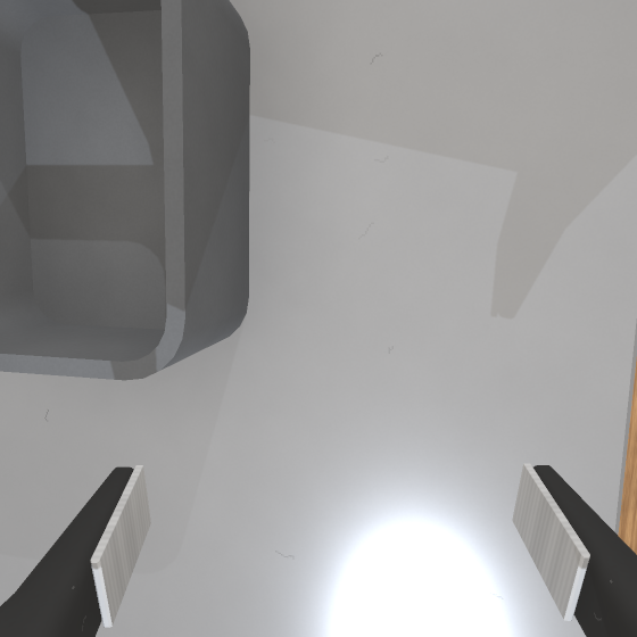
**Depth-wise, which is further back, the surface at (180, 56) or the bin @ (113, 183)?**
The bin @ (113, 183)

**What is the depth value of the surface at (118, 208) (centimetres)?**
17.9 cm

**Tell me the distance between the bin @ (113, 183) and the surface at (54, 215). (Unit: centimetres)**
2.6 cm

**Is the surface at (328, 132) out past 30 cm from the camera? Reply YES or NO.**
NO

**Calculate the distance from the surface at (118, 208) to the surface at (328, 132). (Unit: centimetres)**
7.8 cm

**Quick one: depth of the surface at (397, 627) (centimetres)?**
18.6 cm

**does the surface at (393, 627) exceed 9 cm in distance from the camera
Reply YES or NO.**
YES

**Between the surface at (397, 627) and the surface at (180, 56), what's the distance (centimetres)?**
19.7 cm

